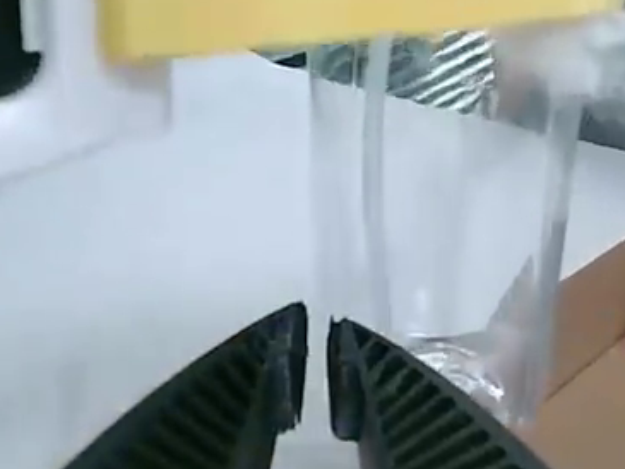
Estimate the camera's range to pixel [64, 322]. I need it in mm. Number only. 383
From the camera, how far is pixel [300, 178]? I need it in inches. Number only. 20.6
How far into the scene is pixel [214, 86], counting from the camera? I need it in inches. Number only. 28.9
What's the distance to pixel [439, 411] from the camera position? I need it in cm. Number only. 10.9
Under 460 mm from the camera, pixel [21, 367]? Yes
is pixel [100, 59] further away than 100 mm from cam No
